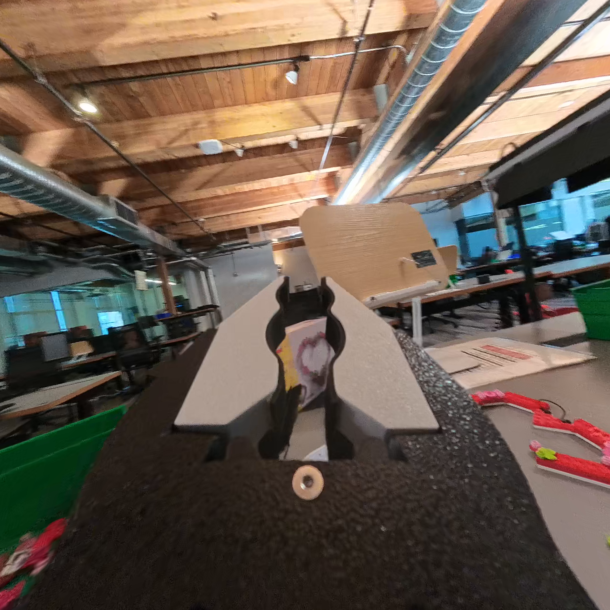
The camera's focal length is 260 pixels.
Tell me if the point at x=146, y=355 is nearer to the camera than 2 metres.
Nope
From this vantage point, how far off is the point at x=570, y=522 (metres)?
About 0.19 metres
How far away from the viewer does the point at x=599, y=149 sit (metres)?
About 0.44 metres
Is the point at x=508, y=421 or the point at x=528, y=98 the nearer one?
The point at x=508, y=421
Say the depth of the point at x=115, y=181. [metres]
About 4.22 metres
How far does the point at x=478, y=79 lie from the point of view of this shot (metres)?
About 2.35 metres
